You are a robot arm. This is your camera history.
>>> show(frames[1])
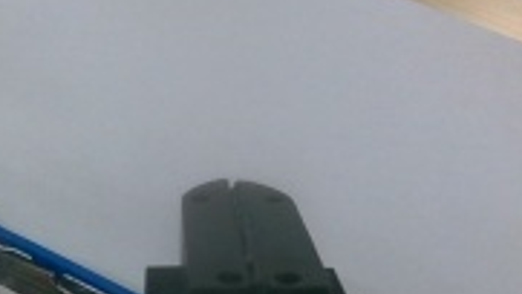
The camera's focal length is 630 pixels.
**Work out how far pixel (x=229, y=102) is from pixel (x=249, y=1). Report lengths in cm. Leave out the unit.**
7.0

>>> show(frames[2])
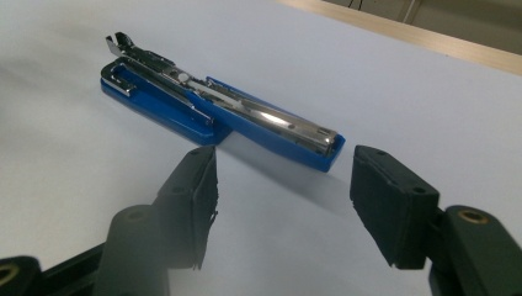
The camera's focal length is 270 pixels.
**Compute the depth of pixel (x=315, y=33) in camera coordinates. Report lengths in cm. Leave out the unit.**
31.9

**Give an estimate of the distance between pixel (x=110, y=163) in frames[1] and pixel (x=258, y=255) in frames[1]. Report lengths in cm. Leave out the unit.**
10.2

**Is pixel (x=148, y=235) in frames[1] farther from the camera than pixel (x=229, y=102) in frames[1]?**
nope

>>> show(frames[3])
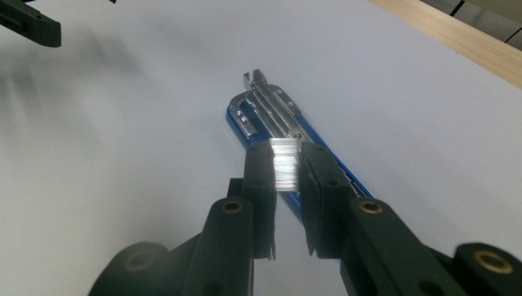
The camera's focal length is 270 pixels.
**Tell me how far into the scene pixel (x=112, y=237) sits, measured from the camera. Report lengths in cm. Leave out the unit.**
18.6

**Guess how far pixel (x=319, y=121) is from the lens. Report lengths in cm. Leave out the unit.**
24.3

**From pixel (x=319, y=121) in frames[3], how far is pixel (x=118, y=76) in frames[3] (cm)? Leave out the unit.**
21.8

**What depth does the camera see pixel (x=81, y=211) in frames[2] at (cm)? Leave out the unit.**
16.4

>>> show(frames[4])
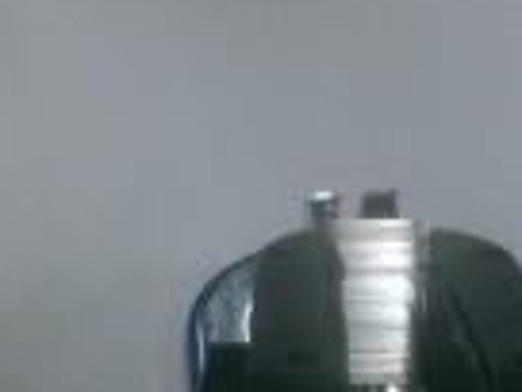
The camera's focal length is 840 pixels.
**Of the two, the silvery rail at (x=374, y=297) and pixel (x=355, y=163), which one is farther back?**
pixel (x=355, y=163)

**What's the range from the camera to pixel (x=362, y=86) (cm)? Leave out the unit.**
19.0

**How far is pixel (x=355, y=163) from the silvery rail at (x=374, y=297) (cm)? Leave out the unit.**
8.6

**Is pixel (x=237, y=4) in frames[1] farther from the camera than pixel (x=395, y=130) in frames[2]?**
yep

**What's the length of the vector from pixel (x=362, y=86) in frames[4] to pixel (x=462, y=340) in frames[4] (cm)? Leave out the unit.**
11.7

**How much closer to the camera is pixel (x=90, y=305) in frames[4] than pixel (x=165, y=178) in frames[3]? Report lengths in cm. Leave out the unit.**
4.9

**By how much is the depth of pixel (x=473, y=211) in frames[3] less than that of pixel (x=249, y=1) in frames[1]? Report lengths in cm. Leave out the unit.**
7.4

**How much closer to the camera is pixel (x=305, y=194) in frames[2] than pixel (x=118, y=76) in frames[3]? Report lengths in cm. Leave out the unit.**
11.1

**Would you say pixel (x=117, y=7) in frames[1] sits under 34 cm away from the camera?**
yep

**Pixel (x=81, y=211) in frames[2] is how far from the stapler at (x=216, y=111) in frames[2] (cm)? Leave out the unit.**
10.5

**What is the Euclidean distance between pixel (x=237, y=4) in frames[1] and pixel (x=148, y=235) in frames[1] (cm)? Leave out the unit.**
12.9

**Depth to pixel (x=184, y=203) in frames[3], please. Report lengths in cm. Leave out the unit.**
20.0

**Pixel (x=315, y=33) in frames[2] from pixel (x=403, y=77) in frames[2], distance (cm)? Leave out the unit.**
11.3

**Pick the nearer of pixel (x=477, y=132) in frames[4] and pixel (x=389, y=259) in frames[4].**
pixel (x=389, y=259) in frames[4]

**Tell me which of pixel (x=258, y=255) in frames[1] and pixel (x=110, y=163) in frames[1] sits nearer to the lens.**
pixel (x=258, y=255) in frames[1]

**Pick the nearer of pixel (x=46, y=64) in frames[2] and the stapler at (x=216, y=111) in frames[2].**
stapler at (x=216, y=111) in frames[2]

